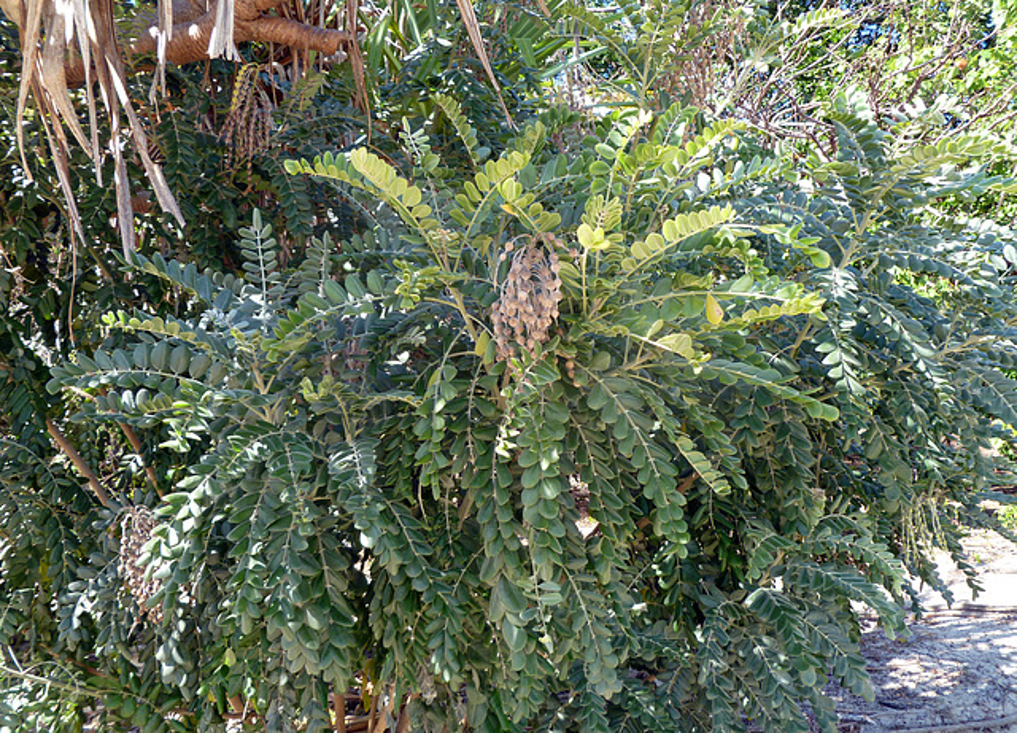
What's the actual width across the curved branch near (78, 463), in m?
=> 0.016m
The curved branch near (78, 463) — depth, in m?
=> 1.368m
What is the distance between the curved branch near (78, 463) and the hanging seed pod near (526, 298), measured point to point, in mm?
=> 814mm
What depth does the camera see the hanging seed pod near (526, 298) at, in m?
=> 0.904m
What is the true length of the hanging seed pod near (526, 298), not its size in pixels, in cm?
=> 12.4cm
